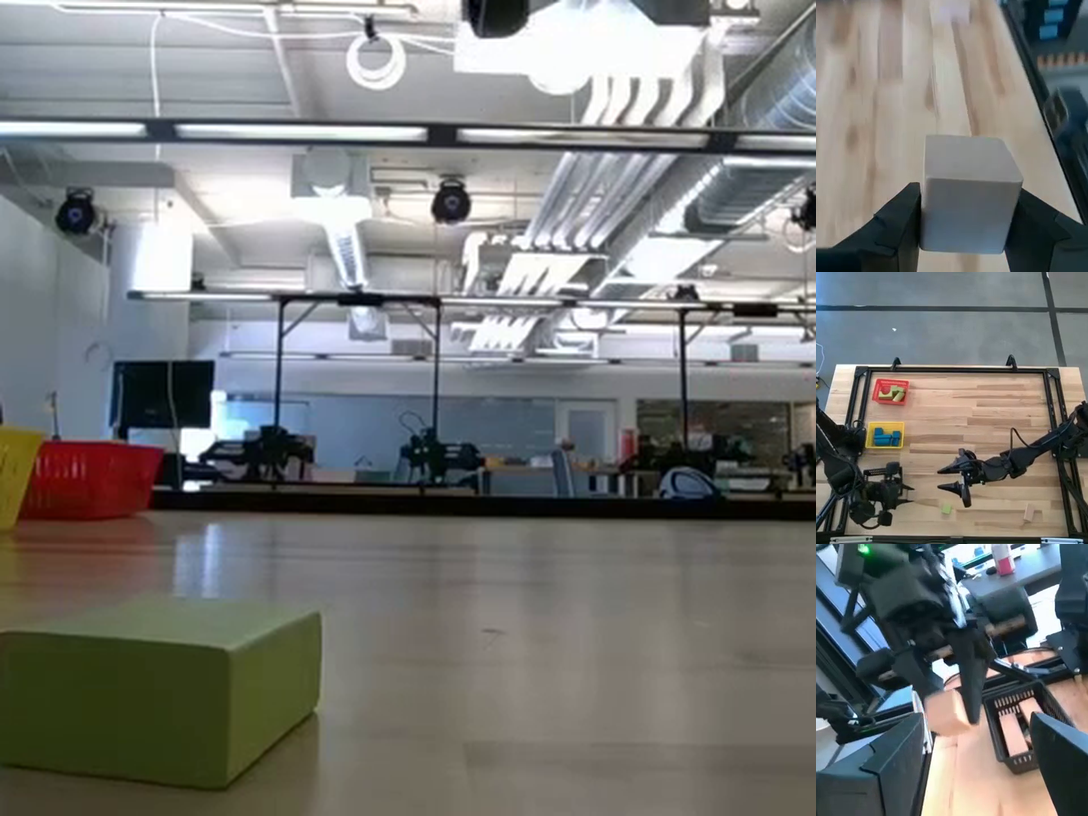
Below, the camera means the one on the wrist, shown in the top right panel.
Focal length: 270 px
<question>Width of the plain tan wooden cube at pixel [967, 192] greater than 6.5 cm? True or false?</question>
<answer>False</answer>
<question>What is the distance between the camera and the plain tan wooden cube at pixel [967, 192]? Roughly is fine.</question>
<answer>Roughly 0.08 m.</answer>
